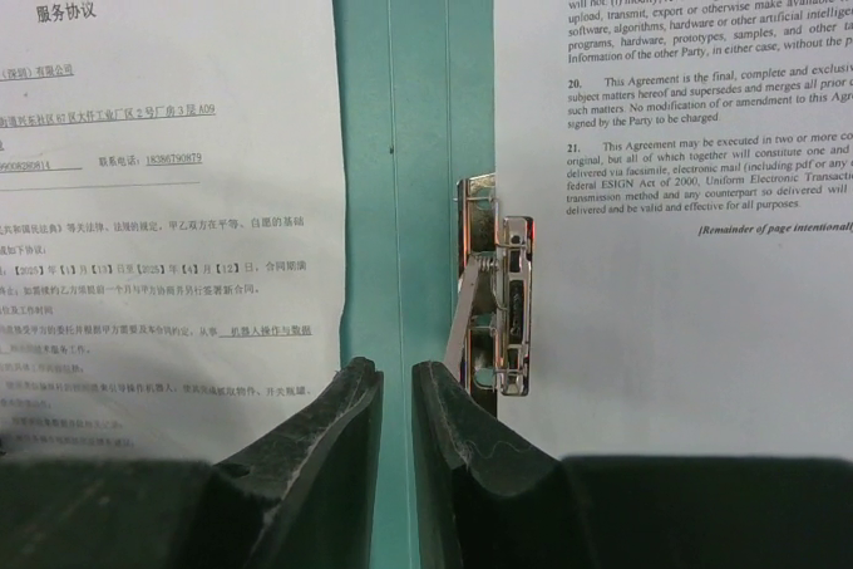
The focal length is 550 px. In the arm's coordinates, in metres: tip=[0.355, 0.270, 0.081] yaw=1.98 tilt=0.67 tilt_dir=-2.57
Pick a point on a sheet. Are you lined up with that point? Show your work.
Sheet: at (111, 189)
Spot straight below the gripper: (418, 310)
Offset right in the picture ≈ -0.125 m
Offset up in the picture ≈ 0.048 m
Picture right, in the arm's axes = (cos(yaw), sin(yaw)) = (cos(1.98), sin(1.98)) = (-0.398, 0.917)
Picture up, in the arm's axes = (-sin(yaw), cos(yaw)) = (-0.917, -0.398)
Move = offset right × picture right + offset up × picture up = -0.125 × (-0.398, 0.917) + 0.048 × (-0.917, -0.398) = (0.006, -0.134) m
New position = tip + move = (0.355, 0.270) + (0.006, -0.134) = (0.361, 0.136) m
Length of the move = √(0.006² + (-0.134)²) = 0.134 m
Lined up (within 0.02 m)? 0.134 ≥ 0.02, so no
